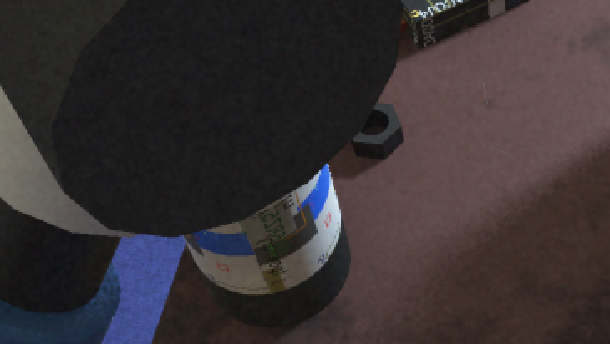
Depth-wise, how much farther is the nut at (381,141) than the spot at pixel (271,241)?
About 11.6 cm.
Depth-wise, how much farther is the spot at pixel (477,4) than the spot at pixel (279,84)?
About 43.9 cm.
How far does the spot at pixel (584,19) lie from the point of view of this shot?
About 76.1 cm.
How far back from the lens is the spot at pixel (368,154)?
About 72.1 cm.
